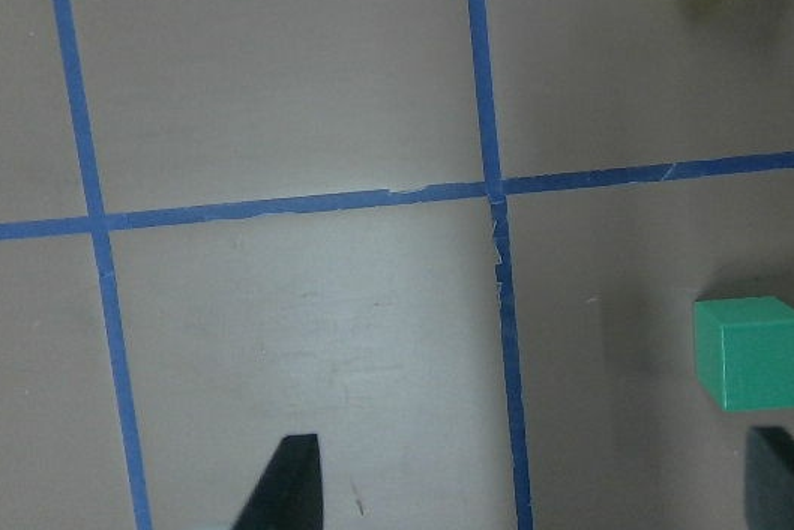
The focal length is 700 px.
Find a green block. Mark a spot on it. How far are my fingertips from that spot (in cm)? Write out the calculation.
Where the fingertips would meet: pixel (527, 446), depth ≈ 16.0 cm
Green block: pixel (751, 343), depth ≈ 37.0 cm
Forward = object depth - fingertip depth = 37.0 - 16.0 = 21.0 cm
Right of the fingertips ≈ 13.5 cm
Down from the fingertips ≈ 2.1 cm
Distance = √(forward² + right² + down²) = √(21.0² + 13.5² + 2.1²) = 25.1 cm
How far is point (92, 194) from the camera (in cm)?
41.3
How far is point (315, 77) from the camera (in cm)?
40.4
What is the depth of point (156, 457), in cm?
43.3
